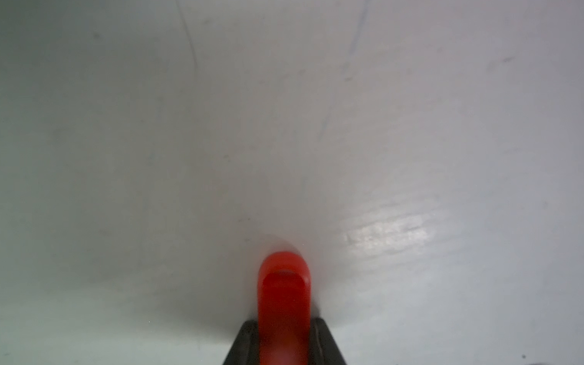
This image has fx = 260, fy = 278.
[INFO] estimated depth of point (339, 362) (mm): 71
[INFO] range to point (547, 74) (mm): 61
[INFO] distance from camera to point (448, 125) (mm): 65
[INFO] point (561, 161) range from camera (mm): 69
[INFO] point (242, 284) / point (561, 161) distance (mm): 94
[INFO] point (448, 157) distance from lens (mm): 68
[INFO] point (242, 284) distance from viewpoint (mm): 80
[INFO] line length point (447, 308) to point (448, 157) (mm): 50
